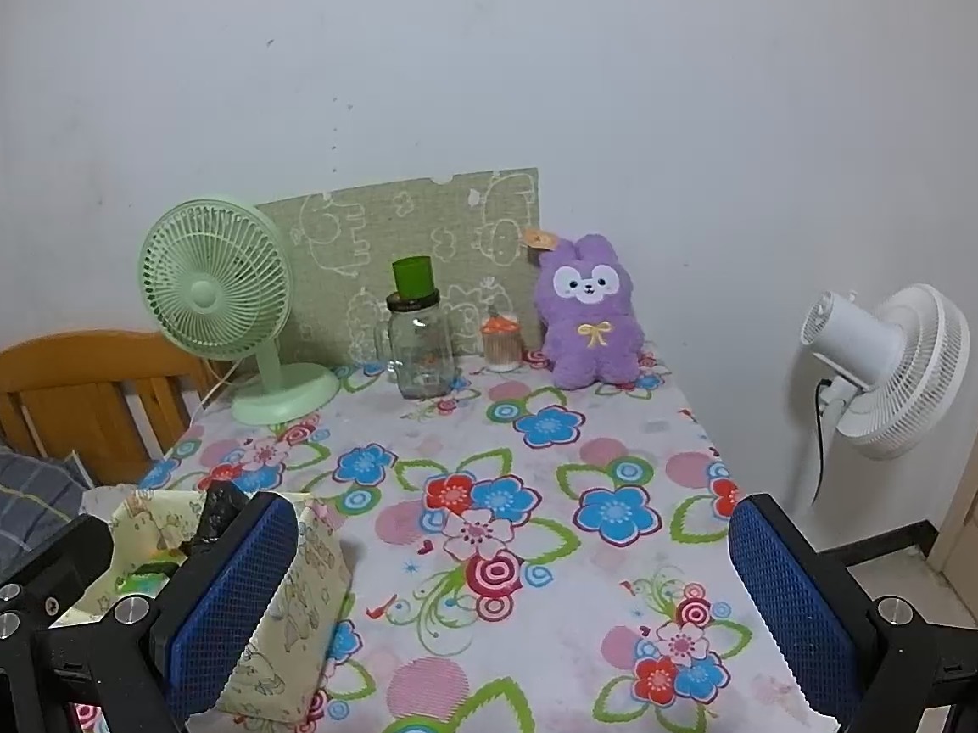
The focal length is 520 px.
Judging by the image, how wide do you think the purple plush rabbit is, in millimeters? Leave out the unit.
118
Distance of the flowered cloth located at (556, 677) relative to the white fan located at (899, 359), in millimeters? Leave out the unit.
652
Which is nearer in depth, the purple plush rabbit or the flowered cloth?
flowered cloth
